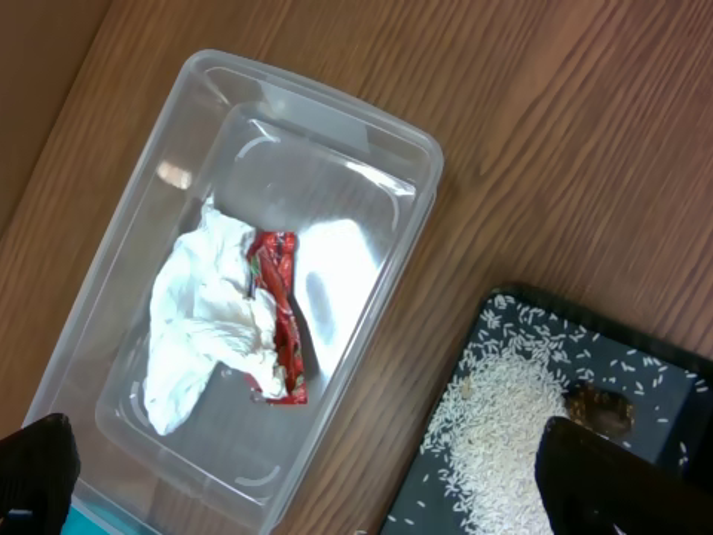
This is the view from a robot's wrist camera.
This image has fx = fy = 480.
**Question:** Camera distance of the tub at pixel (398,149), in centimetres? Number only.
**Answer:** 32.2

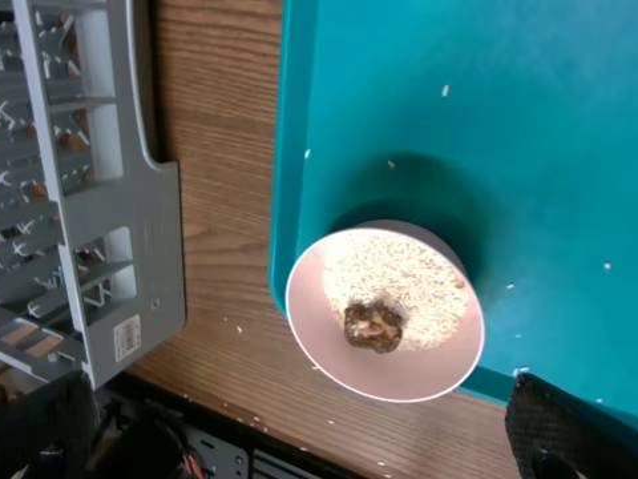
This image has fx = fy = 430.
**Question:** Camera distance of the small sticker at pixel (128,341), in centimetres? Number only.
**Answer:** 33.5

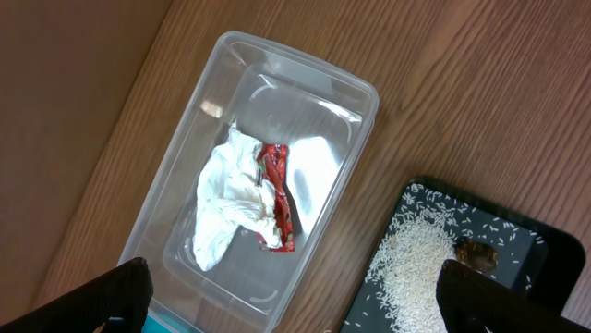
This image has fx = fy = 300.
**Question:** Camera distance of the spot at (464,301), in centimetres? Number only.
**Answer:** 8.0

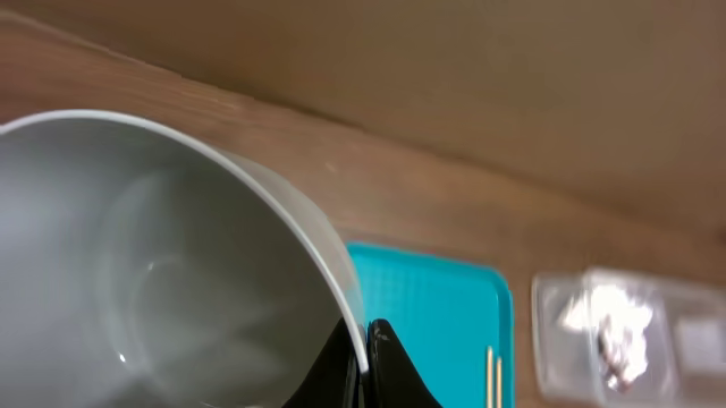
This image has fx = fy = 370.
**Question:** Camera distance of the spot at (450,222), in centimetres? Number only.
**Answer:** 59.9

